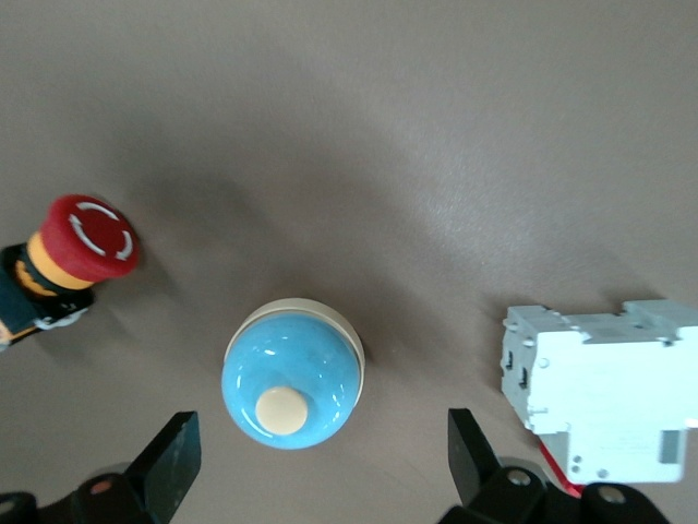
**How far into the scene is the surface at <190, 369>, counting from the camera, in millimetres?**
200 millimetres.

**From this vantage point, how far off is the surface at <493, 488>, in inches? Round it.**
4 inches.

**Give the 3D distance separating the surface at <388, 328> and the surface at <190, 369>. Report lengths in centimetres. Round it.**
10 centimetres.

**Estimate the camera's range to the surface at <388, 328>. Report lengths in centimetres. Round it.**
19 centimetres.

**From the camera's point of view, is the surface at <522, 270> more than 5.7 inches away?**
Yep.

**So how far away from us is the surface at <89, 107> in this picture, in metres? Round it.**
0.18 metres.

